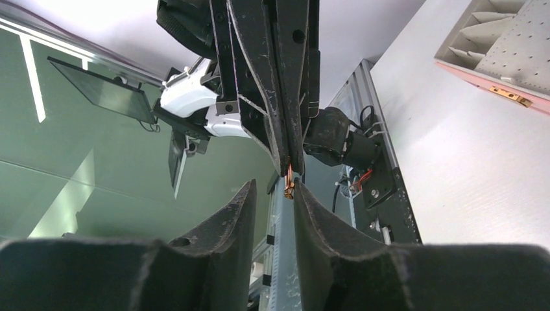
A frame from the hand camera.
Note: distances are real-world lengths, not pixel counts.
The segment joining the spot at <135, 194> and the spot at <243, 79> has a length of 152.7 cm.
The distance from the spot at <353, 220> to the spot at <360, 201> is 3.7 cm.
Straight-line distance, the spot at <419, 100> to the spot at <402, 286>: 50.0 cm.
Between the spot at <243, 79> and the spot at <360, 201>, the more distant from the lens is the spot at <360, 201>.
